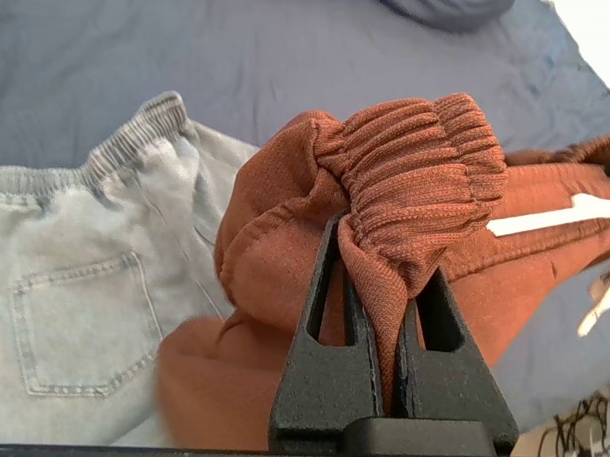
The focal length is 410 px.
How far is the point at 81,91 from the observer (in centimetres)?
58.8

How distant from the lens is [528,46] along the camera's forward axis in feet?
3.620

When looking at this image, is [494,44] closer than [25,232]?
No

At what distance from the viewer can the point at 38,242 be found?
1.531ft

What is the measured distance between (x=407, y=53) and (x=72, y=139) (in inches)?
27.26

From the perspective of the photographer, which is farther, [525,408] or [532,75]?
[532,75]

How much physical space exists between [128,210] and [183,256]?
3.29 inches

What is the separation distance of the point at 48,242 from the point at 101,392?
17.4cm

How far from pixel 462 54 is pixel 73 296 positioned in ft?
3.184

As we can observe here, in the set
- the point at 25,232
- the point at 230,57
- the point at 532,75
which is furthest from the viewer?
the point at 532,75

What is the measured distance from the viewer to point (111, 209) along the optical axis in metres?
0.494

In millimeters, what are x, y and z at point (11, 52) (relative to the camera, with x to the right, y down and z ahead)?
(-395, -237, 581)

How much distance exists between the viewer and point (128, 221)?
1.618 ft

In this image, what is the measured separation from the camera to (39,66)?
0.584 meters

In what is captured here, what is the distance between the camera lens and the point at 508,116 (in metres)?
0.955

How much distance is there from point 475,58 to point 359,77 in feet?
1.294

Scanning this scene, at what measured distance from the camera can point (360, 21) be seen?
890 millimetres

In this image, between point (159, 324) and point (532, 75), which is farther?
point (532, 75)

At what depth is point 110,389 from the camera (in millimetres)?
446

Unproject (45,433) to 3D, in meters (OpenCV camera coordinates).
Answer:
(-0.255, 0.203, 0.417)

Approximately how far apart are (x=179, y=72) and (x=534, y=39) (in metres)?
1.016

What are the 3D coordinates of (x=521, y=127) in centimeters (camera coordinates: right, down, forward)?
(52.3, -24.3, 95.4)

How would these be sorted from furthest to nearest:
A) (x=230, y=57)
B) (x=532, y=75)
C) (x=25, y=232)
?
(x=532, y=75), (x=230, y=57), (x=25, y=232)
